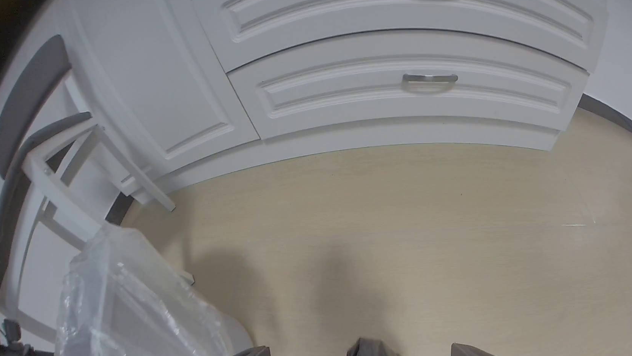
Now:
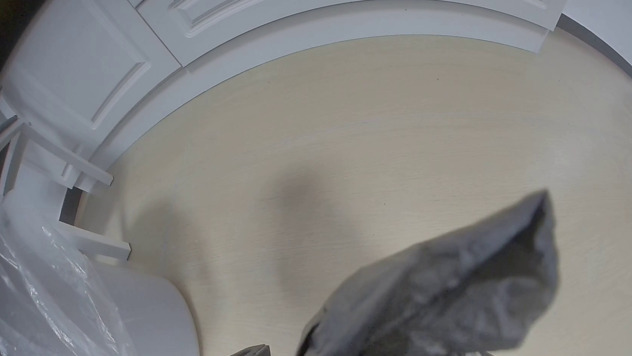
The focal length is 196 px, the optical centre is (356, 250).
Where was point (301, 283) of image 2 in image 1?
[348, 343]
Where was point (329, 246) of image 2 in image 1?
[371, 321]
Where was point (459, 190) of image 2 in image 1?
[463, 291]
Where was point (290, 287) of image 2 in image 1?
[340, 345]
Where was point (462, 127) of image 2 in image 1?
[473, 240]
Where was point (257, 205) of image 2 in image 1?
[321, 282]
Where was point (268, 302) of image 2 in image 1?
[322, 353]
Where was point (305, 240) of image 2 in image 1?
[355, 315]
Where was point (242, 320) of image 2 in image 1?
out of view
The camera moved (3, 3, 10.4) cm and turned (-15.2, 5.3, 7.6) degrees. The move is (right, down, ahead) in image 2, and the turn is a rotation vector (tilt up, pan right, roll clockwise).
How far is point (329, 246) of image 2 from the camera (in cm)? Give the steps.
Match in image 1: (371, 321)
Lens distortion: small
Without the rotation = (371, 321) rotated by (15.2, -5.3, -7.6) degrees = (358, 265)
Disparity in x = 358 − 329 = 29 px
Pixels from centre = 358 − 356 = 2 px
Depth = (focal length × move right − pixels from centre × move ahead) / disparity = (196 × 3 − 2 × 10.4) / 29 = (588 − 20.8) / 29 = 567.2 / 29 = 19.6 cm
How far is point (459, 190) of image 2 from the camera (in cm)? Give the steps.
Match in image 1: (463, 291)
Lens distortion: too large to triangulate
Depth by eye ≈ 18.6 cm
